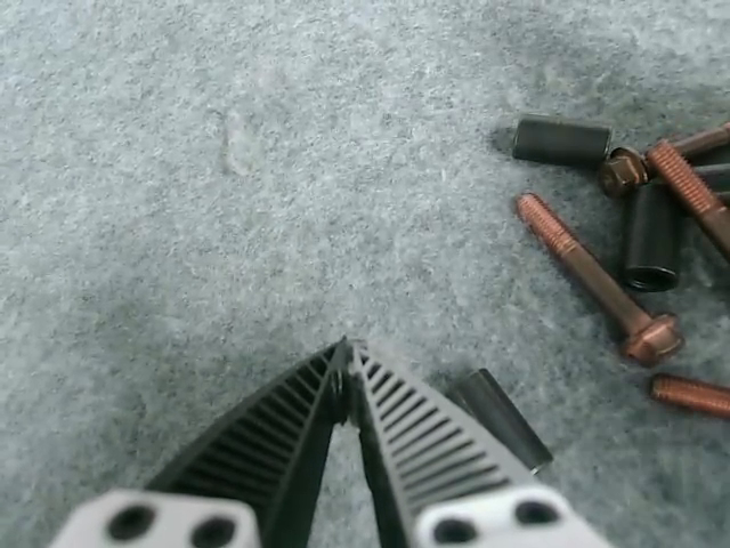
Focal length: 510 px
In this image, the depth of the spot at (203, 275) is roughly 0.216 metres.
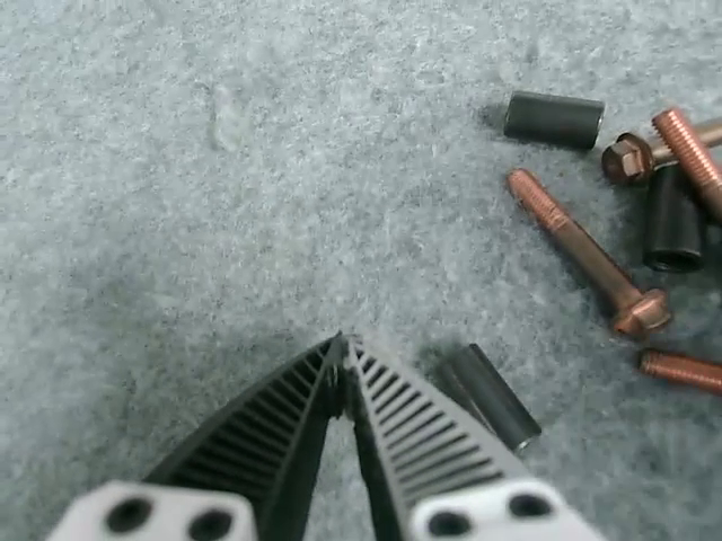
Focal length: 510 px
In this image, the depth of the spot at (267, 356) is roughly 0.188 metres.
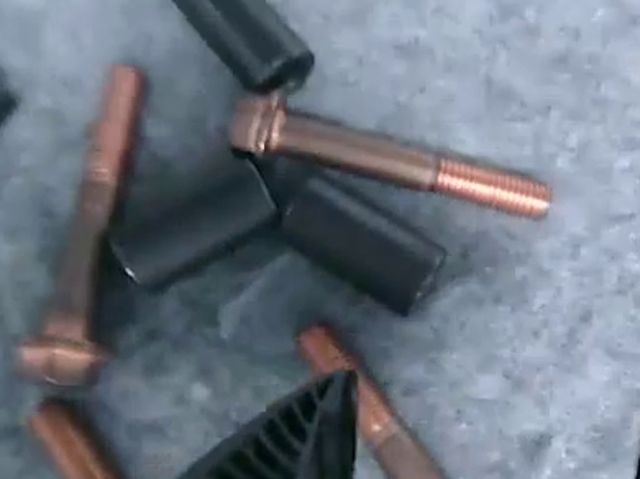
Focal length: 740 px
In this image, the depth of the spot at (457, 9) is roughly 0.188 metres.
